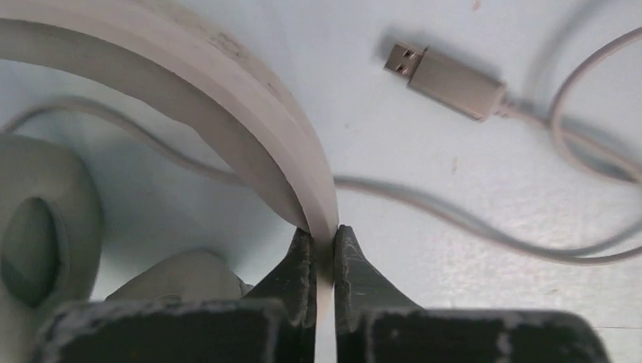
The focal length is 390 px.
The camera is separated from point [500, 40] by 6 inches.
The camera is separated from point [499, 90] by 6 inches.
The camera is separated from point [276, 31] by 6 inches.
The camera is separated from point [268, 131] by 4 inches.
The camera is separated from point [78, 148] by 8 inches.
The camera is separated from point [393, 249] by 8 inches.
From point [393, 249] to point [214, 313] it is 7 inches.
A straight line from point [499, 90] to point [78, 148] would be 8 inches long.
